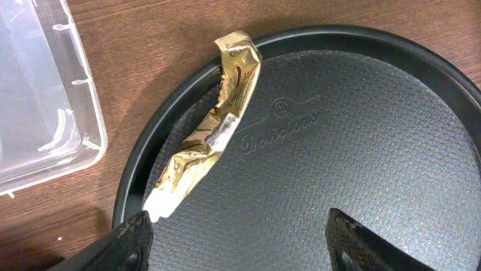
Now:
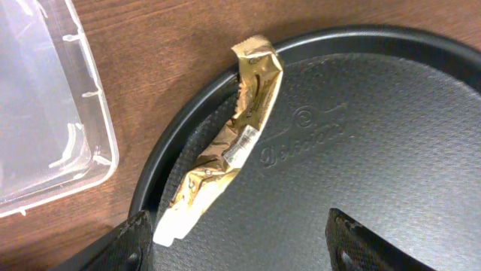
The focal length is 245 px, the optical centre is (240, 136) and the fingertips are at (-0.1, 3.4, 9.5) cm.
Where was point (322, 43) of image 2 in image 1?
[297, 40]
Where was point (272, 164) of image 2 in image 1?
[251, 150]
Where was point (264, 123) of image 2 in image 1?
[243, 111]
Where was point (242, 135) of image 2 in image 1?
[224, 122]
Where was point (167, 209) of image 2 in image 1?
[153, 189]
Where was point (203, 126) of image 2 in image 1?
[188, 114]
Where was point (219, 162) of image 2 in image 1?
[202, 147]
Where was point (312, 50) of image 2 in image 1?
[288, 46]
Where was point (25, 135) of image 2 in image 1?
[15, 119]
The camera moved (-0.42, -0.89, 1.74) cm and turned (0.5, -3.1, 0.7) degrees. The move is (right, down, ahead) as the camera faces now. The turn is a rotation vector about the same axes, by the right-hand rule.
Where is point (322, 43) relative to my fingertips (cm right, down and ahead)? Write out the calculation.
In image 1: (297, 40)
Lens distortion: small
Corrected for the turn = (297, 40) rotated by (-0.5, 3.1, -0.7) degrees = (310, 40)
Parallax in x = 310 − 322 = -12 px
Pixels from centre = 310 − 240 = 70 px
Depth = (focal length × move right − pixels from centre × move ahead) ÷ parallax = (245 × (-0.42) − 70 × 1.74) ÷ (-12) = (-102.9 − 121.8) ÷ (-12) = -224.7 ÷ (-12) = 18.7 cm
Right of the camera = (x − centre x) × depth ÷ focal length = (322 − 240) × 18.7 ÷ 245 = 6.3 cm
Down from the camera = (y − centre y) × depth ÷ focal length = (43 − 136) × 18.7 ÷ 245 = -7.1 cm
Offset = (right, down, depth) − fingertips = (6.3, -7.1, 18.7) − (-0.1, 3.4, 9.5) = (6.4, -10.5, 9.2) cm
Is that point where the fingertips would close? no
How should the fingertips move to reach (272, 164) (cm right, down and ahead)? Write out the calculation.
In image 1: (251, 150)
Lens distortion: small
Corrected for the turn = (251, 150) rotated by (-0.5, 3.1, -0.7) degrees = (265, 152)
Parallax in y = 152 − 164 = -12 px
Pixels from centre = 152 − 136 = 16 px
Depth = (focal length × move down − pixels from centre × move ahead) ÷ parallax = (245 × (-0.89) − 16 × 1.74) ÷ (-12) = (-218.05 − 27.84) ÷ (-12) = -245.89 ÷ (-12) = 20.5 cm
Right of the camera = (x − centre x) × depth ÷ focal length = (272 − 240) × 20.5 ÷ 245 = 2.7 cm
Down from the camera = (y − centre y) × depth ÷ focal length = (164 − 136) × 20.5 ÷ 245 = 2.3 cm
Offset = (right, down, depth) − fingertips = (2.7, 2.3, 20.5) − (-0.1, 3.4, 9.5) = (2.8, -1.1, 11.0) cm
Is that point where the fingertips would close? no
